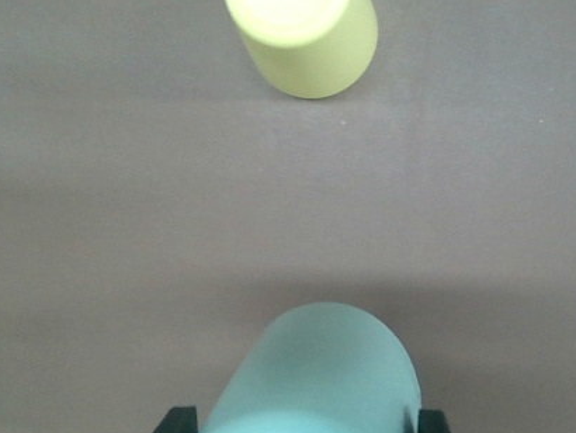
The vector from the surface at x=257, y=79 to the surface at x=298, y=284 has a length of 12.3 cm.
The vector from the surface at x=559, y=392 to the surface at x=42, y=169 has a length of 34.2 cm.
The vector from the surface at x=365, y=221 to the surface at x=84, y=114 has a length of 18.2 cm.
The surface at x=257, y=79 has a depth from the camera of 32.6 cm.
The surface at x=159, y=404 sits 34.7 cm from the camera.
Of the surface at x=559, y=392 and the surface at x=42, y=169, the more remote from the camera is the surface at x=42, y=169.
